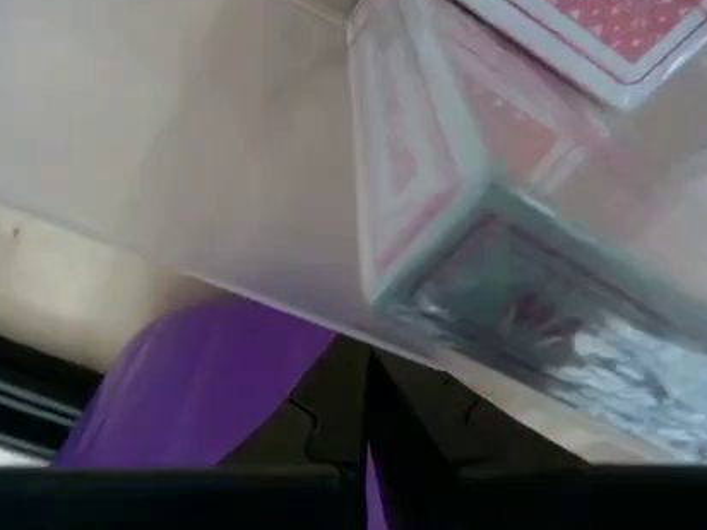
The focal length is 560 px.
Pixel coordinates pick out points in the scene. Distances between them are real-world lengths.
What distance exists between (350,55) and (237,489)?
0.12 meters

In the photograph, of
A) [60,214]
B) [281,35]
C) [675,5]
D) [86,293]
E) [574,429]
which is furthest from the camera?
[574,429]

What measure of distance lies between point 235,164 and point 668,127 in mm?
119

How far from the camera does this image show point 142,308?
21.7cm

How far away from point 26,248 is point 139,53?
102 millimetres

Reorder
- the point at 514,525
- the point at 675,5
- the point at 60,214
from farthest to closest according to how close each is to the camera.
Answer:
the point at 60,214 > the point at 675,5 > the point at 514,525

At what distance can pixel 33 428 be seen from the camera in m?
0.25

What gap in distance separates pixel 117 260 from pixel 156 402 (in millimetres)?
72

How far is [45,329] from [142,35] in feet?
0.49

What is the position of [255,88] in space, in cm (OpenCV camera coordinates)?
(-2.6, -4.7, 14.4)

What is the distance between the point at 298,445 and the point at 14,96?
0.470ft

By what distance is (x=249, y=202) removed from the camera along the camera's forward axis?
175 millimetres

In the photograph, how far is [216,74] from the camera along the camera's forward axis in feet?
0.46

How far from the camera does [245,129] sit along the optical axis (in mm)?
154

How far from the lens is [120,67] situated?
0.462 feet

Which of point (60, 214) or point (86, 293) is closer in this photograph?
point (60, 214)

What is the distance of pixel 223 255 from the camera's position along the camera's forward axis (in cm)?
19.3

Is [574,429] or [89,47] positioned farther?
[574,429]

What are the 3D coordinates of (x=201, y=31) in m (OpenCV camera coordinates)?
(-0.037, -0.057, 0.133)

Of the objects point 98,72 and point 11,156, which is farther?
point 11,156

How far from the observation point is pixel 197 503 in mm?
34

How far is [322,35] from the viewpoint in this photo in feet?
0.43

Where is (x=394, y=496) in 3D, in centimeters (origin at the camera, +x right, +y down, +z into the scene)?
(0.6, 3.5, 8.3)
